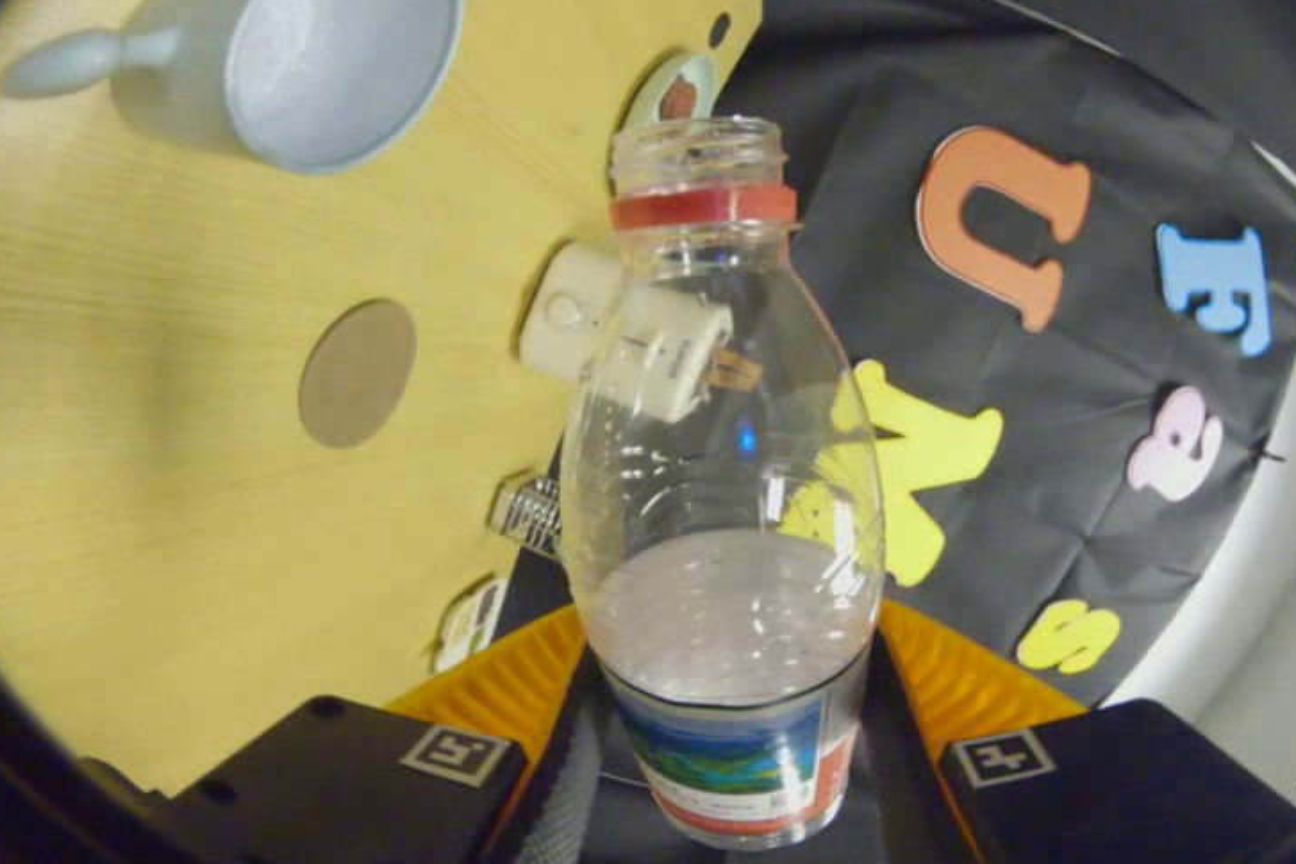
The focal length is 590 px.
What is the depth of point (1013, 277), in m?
0.818
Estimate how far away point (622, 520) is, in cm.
9.3
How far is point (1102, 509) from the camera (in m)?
0.874
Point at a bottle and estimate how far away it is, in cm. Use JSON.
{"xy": [723, 534], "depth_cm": 8.9}
